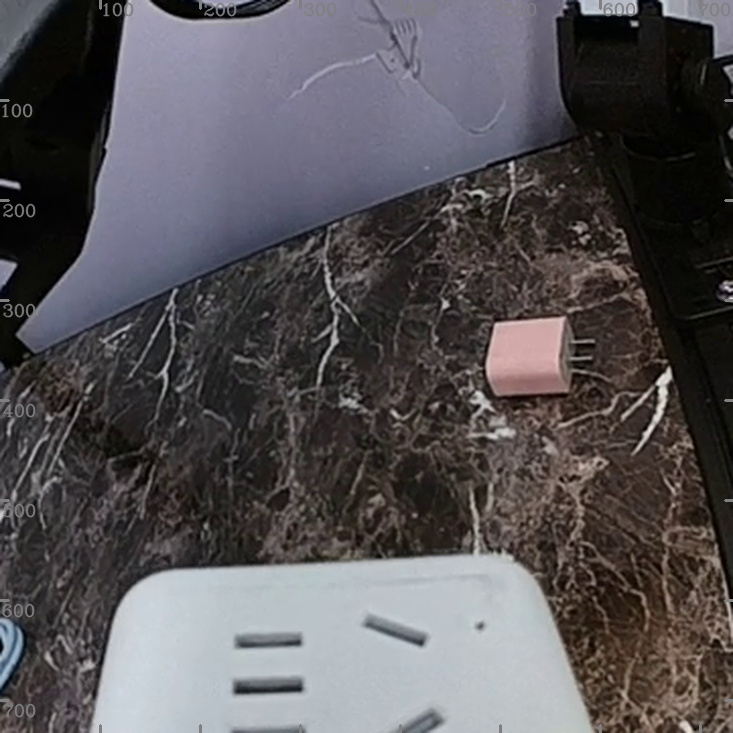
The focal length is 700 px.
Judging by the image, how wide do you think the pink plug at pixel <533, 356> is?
4.3 cm.
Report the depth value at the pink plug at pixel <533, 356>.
36.2 cm.
